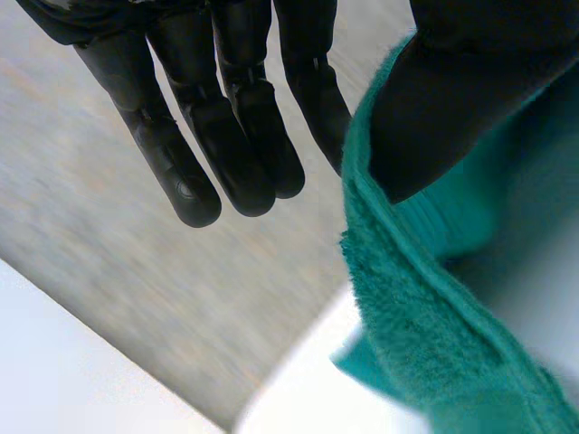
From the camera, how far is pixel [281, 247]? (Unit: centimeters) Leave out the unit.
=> 56.5
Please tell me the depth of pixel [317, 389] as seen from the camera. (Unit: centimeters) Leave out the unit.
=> 40.6
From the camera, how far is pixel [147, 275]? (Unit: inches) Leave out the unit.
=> 21.6
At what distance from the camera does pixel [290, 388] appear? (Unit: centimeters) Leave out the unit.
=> 47.6
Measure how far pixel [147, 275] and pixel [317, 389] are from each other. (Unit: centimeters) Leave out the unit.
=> 31.1
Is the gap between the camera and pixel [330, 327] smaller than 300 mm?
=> No
